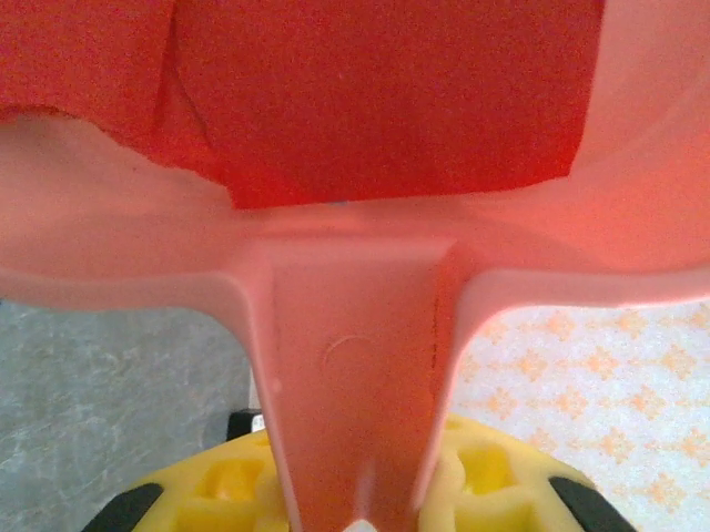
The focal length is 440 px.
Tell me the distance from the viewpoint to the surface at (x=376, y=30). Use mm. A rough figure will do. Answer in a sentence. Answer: From the lens, the surface at (x=376, y=30) is about 68 mm away.
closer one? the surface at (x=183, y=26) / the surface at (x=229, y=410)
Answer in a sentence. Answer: For the surface at (x=183, y=26) versus the surface at (x=229, y=410), closer to the camera is the surface at (x=183, y=26).
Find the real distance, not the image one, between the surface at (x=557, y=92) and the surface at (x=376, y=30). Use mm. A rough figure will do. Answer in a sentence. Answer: The direct distance between the surface at (x=557, y=92) and the surface at (x=376, y=30) works out to 31 mm.
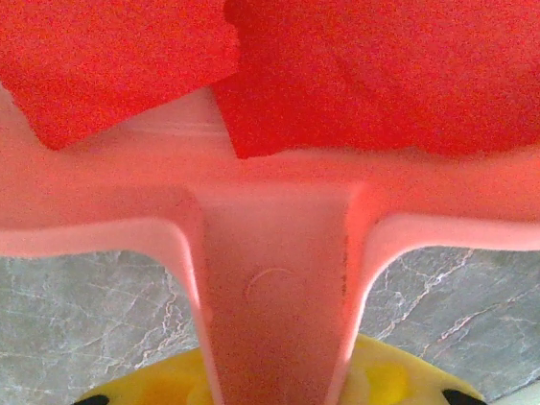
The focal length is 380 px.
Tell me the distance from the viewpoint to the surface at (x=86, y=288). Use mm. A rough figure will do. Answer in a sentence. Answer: From the lens, the surface at (x=86, y=288) is about 111 mm away.
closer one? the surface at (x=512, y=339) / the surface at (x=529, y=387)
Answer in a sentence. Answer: For the surface at (x=512, y=339) versus the surface at (x=529, y=387), closer to the camera is the surface at (x=512, y=339).
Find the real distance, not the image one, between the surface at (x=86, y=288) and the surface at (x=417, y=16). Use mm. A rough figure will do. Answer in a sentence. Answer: The direct distance between the surface at (x=86, y=288) and the surface at (x=417, y=16) works out to 109 mm.
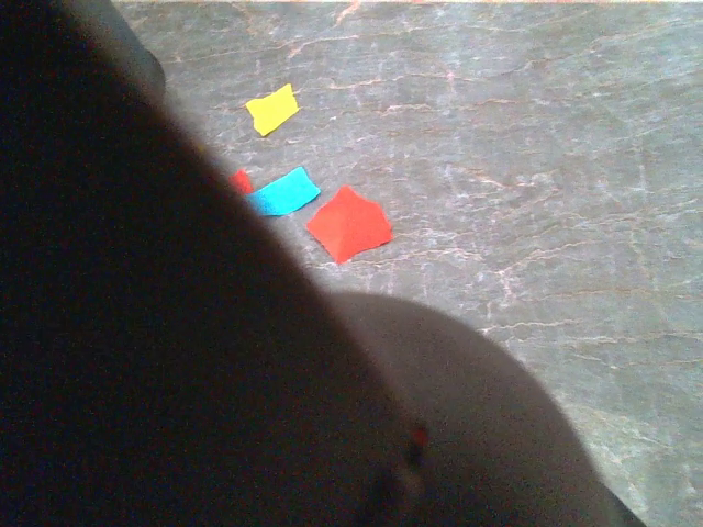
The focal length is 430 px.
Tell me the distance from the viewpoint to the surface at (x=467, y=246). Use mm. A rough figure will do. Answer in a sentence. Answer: From the lens, the surface at (x=467, y=246) is about 307 mm away.
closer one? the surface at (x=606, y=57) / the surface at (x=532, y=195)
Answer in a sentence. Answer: For the surface at (x=606, y=57) versus the surface at (x=532, y=195), closer to the camera is the surface at (x=532, y=195).
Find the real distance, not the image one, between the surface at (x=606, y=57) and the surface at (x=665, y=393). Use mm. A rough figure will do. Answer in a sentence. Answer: The direct distance between the surface at (x=606, y=57) and the surface at (x=665, y=393) works out to 280 mm.
